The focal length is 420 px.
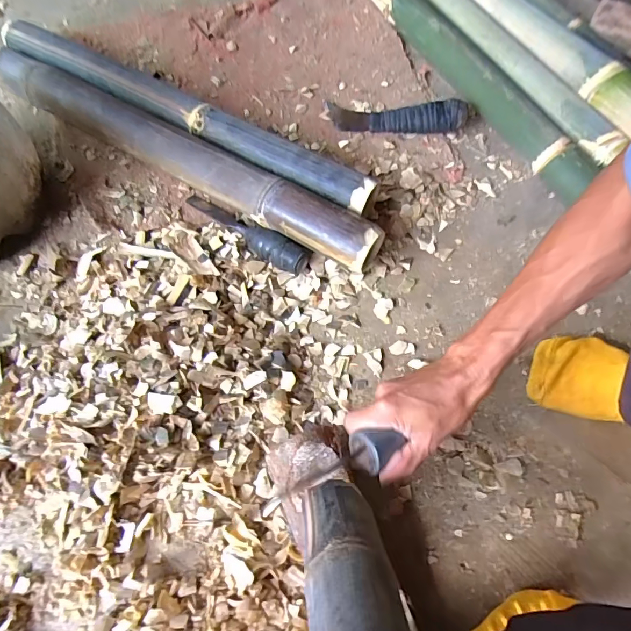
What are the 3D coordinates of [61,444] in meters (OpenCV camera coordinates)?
(-0.259, 0.132, 0.429)

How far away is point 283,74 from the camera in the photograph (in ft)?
2.194

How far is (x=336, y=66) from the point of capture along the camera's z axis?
26.70 inches

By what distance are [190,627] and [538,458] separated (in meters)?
0.383

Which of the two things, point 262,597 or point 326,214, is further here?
point 326,214

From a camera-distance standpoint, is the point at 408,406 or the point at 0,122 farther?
the point at 0,122

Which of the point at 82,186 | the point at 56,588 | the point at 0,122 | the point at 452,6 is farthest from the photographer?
the point at 452,6

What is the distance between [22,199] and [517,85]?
665 mm

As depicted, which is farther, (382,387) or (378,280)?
(378,280)

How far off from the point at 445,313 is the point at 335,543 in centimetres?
31.9

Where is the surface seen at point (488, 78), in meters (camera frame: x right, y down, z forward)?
(0.242, -0.332, 0.600)

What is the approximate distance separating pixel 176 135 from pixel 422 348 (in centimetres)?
41.4

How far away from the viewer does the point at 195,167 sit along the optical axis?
0.539 meters

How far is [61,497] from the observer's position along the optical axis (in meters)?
0.431

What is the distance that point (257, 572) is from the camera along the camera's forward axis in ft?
1.311

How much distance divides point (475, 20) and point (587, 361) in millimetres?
525

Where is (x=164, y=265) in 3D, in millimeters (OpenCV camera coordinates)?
(-195, -64, 545)

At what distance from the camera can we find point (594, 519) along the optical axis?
1.417 feet

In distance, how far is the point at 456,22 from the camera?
643mm

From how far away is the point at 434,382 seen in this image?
370mm

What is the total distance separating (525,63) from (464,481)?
57.4 cm

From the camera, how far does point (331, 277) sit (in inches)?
20.75

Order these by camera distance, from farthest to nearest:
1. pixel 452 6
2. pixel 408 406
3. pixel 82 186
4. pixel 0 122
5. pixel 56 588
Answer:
1. pixel 452 6
2. pixel 82 186
3. pixel 0 122
4. pixel 56 588
5. pixel 408 406
